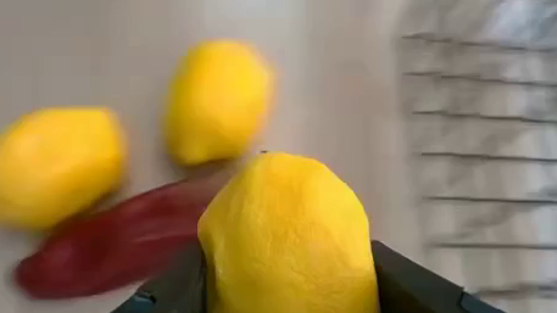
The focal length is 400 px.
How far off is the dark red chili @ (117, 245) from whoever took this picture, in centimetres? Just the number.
17.4
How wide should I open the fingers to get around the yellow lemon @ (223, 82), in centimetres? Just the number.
4.6
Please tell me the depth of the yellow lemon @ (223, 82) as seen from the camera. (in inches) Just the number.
7.2
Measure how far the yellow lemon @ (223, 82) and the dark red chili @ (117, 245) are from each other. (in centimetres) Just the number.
8.7
